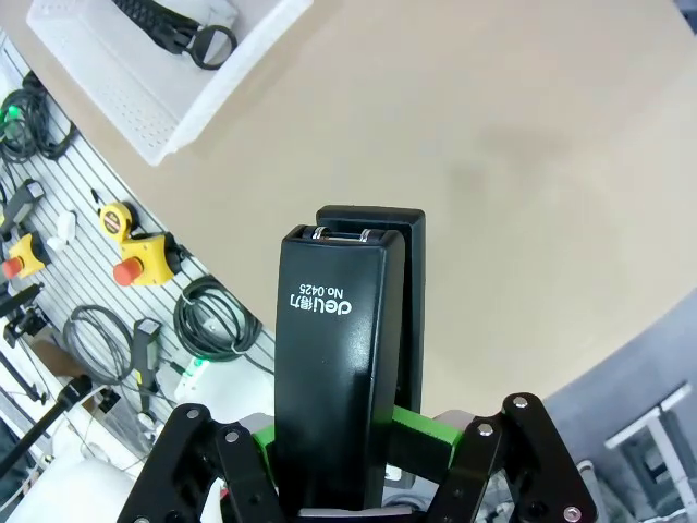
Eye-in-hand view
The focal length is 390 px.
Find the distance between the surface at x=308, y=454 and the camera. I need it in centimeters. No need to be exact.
Looks like 9 cm.
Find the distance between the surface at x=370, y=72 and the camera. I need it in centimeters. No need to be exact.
Looks like 33 cm.
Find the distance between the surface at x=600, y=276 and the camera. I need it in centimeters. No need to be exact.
Looks like 36 cm.
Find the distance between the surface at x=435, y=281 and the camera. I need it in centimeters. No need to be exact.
Looks like 40 cm.
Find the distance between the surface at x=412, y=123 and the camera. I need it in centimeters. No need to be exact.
Looks like 34 cm.
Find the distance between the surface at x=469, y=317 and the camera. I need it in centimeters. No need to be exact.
Looks like 41 cm.
